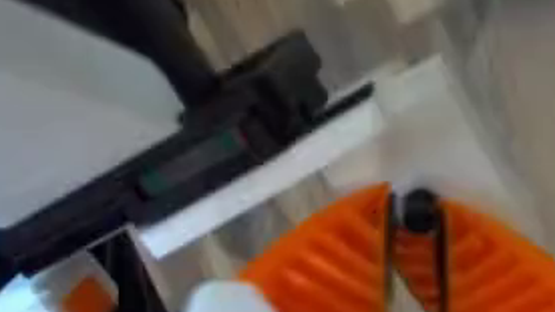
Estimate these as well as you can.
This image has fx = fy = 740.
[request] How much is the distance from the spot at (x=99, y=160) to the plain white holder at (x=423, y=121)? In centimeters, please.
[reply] Roughly 7.7 centimeters.
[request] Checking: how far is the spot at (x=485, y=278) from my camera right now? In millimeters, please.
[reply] The spot at (x=485, y=278) sits about 164 millimeters away.
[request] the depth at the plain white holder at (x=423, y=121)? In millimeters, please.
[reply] 182 millimeters or so.
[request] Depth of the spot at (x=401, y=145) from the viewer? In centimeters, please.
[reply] It's about 18.5 centimeters away.
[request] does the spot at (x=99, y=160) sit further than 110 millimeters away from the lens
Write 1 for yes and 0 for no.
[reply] 1
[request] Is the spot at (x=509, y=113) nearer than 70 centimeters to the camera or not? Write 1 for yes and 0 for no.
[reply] 1
